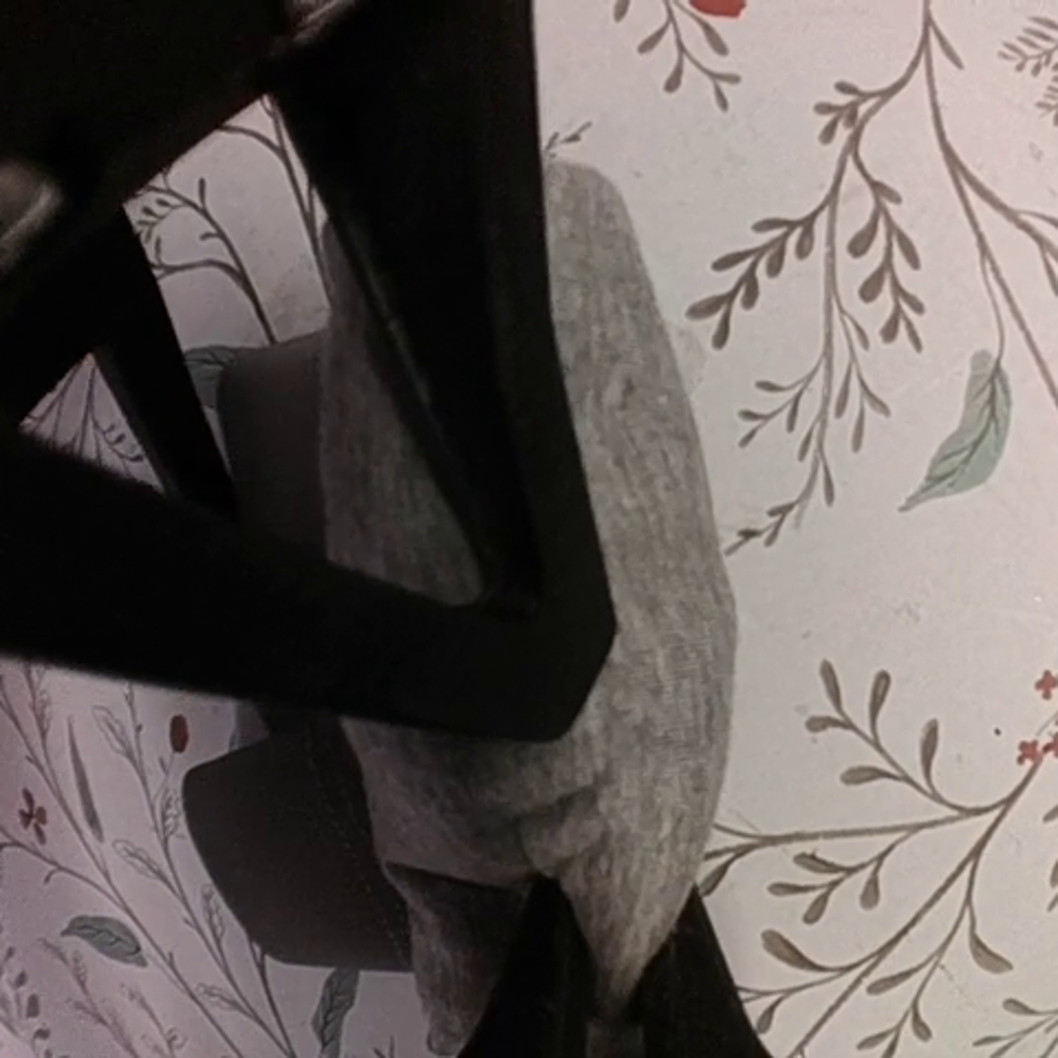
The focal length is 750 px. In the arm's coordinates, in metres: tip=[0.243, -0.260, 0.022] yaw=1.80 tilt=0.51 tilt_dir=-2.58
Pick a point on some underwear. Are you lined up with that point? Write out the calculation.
Underwear: at (631, 530)
Going straight down, the gripper lands at: (615, 898)
Error right in the picture ≈ 0.004 m
Error up in the picture ≈ 0.051 m
Picture right, in the arm's axes = (cos(yaw), sin(yaw)) = (cos(1.80), sin(1.80)) = (-0.227, 0.974)
Picture up, in the arm's axes = (-sin(yaw), cos(yaw)) = (-0.974, -0.227)
Move = error right × picture right + error up × picture up = 0.004 × (-0.227, 0.974) + 0.051 × (-0.974, -0.227) = (-0.051, -0.008) m
Goal = tip + move = (0.243, -0.260) + (-0.051, -0.008) = (0.192, -0.268) m
Distance to move = √((-0.051)² + (-0.008)²) = 0.052 m
Lined up (within 0.02 m)? 0.052 ≥ 0.02, so no
